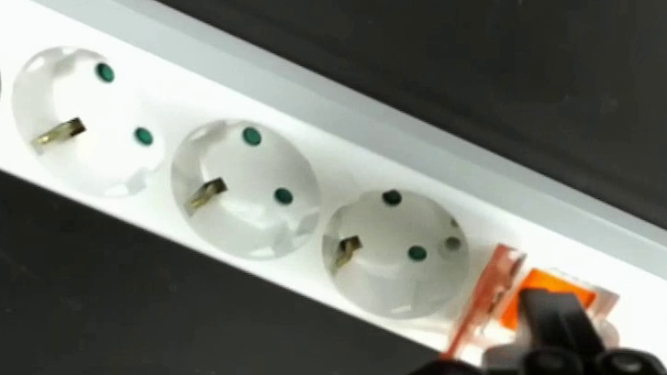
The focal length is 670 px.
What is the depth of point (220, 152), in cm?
18.6
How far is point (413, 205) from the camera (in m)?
0.188
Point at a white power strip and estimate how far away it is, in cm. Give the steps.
Position in the image: (225, 149)
Endpoints: (244, 270), (326, 80)
Size in pixels = √((326 − 244)² + (270 − 80)²) = 207 px
Actual size ≈ 5.8 cm
Distance = focal length × actual size / size in pixels = 670 × 5.8 / 207 = 18.8 cm
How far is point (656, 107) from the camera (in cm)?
19.2
